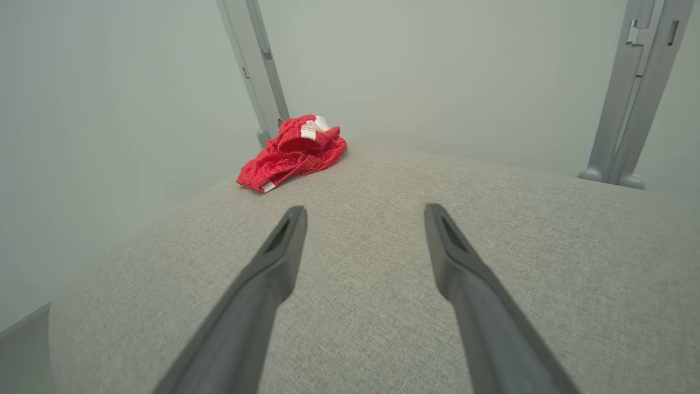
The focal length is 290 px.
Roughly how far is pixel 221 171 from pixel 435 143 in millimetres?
731

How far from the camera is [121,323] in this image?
28.7 centimetres

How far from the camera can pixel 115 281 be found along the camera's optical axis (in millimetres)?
339

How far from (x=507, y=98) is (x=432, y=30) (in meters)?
0.221

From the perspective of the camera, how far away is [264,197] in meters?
0.417

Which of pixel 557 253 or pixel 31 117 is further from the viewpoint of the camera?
pixel 31 117

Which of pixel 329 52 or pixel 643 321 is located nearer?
pixel 643 321

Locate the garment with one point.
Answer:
(295, 152)

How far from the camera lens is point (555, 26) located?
49.0 centimetres

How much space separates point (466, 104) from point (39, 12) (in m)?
0.985

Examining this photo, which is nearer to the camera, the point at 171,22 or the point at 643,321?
the point at 643,321

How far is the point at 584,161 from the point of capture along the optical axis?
0.562 meters

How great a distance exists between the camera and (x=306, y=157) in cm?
44.4

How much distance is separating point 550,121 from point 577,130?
4.9cm

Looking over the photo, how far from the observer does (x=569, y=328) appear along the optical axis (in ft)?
0.618

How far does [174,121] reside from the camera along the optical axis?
88.5 cm

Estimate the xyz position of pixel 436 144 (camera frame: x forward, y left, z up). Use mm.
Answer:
(774, -232, 140)

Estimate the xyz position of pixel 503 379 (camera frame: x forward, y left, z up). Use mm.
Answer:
(56, -30, -35)
